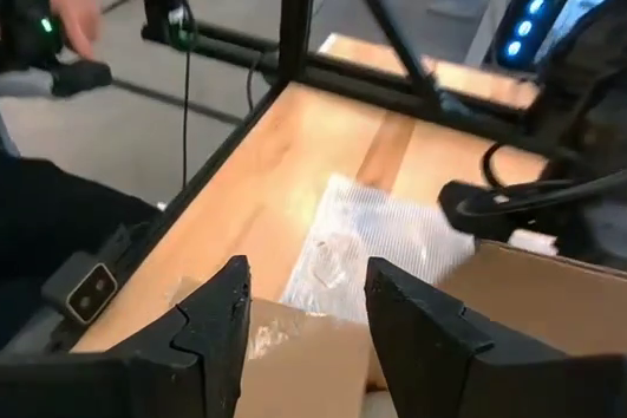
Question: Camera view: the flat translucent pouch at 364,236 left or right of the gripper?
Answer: right

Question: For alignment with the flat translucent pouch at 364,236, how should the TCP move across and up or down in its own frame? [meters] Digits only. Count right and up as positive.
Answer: 0.078, -0.111

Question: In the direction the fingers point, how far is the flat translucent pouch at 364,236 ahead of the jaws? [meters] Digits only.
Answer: 0.274

